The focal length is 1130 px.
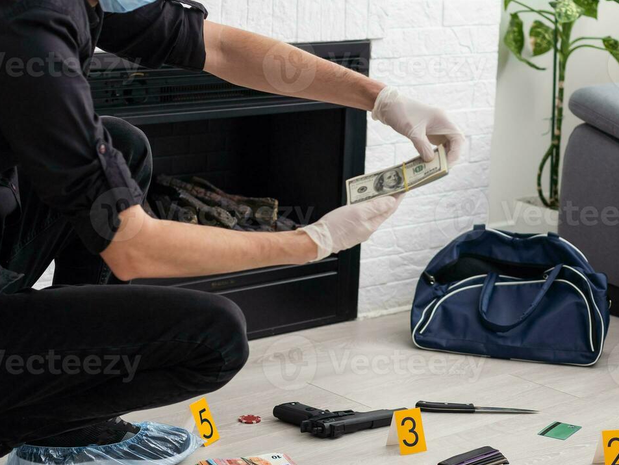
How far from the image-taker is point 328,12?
278cm

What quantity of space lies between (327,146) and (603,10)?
4.44 feet

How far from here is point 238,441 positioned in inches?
85.9

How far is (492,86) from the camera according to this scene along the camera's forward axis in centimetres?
319

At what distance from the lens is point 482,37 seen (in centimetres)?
312

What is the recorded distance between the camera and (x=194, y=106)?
2.62 metres

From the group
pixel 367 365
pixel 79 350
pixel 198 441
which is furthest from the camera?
pixel 367 365

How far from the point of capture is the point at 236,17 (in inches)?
104

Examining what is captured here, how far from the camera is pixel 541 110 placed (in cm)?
370

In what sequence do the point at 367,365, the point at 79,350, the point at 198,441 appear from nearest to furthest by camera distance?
the point at 79,350 < the point at 198,441 < the point at 367,365

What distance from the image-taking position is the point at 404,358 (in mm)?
2733

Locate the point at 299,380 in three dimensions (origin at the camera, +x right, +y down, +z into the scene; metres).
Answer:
(-0.02, 0.33, 2.55)

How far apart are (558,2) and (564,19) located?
2.6 inches

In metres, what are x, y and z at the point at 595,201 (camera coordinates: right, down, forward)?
(0.76, -0.08, 3.01)

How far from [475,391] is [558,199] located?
1196 mm

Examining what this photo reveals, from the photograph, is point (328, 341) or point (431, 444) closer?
point (431, 444)

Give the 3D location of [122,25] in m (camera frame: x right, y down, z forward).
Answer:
(-0.31, -0.34, 1.87)

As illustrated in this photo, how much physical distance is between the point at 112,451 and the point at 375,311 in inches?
48.3

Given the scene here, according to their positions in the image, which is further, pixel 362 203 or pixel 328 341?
pixel 328 341

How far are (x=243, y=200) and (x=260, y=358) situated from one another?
0.49 meters

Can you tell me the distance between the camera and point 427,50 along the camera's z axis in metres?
3.01

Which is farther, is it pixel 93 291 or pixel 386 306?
pixel 386 306

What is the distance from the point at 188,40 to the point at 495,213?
1942 millimetres
